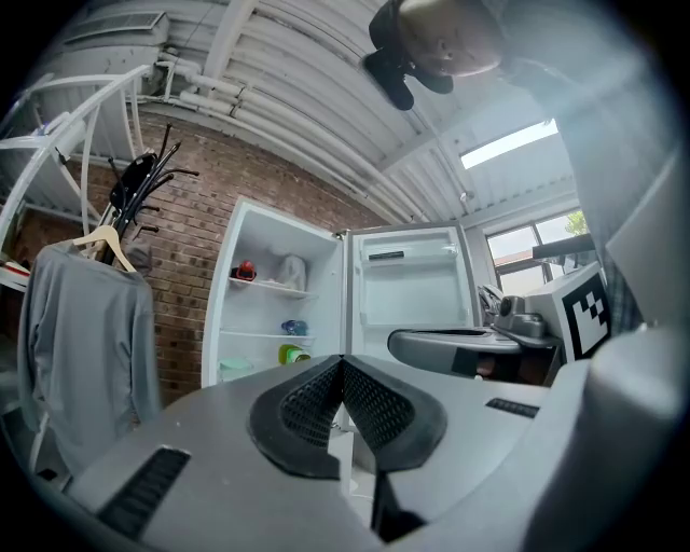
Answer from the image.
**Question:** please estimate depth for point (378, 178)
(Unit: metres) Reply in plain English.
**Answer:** Point (378, 178) is at a depth of 1.548 m.

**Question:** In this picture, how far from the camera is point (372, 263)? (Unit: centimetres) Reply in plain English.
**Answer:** The estimated depth of point (372, 263) from the camera is 58.7 cm.

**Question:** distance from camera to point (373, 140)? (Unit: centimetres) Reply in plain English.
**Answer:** The distance from the camera to point (373, 140) is 143.0 cm.

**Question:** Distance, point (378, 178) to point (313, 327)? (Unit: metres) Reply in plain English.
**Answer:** Between point (378, 178) and point (313, 327), the distance is 1.588 m.

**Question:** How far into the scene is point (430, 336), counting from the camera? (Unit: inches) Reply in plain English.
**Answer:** From the lens, point (430, 336) is about 4.5 in away.

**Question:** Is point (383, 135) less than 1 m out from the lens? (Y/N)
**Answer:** N.

